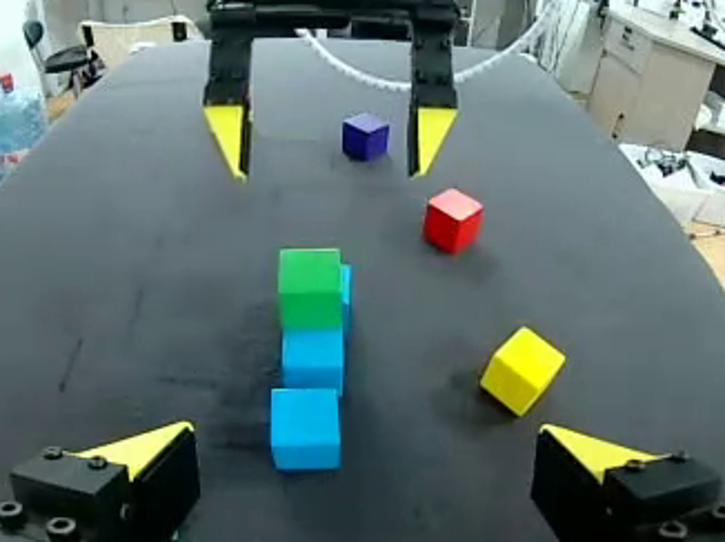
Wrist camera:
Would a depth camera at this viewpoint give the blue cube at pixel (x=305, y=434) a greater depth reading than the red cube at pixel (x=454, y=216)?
no
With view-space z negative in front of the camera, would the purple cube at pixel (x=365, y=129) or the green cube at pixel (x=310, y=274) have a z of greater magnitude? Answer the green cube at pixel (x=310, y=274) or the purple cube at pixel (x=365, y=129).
the purple cube
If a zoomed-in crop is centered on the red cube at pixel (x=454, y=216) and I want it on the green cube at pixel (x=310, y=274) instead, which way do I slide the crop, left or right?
left
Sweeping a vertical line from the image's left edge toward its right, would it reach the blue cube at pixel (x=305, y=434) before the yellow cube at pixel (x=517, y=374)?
yes
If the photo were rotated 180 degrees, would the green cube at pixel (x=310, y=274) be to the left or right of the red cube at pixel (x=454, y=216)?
right
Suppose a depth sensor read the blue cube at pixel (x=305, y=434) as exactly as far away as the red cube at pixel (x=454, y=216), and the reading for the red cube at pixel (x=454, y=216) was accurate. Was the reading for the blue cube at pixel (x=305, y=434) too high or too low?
too high
